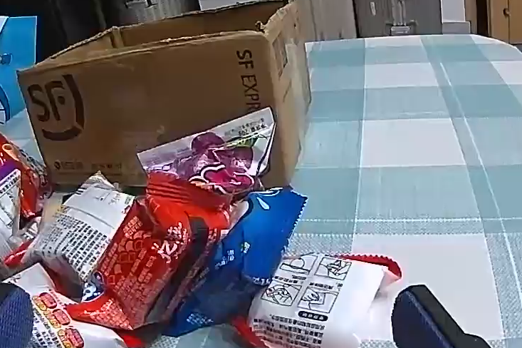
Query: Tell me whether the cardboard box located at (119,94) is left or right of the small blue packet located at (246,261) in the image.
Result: Left.
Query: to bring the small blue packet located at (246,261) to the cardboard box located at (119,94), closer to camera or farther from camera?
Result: Farther.
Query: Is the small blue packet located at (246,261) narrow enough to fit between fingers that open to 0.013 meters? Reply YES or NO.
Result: NO.
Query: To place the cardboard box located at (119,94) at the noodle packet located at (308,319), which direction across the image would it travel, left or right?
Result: Right.
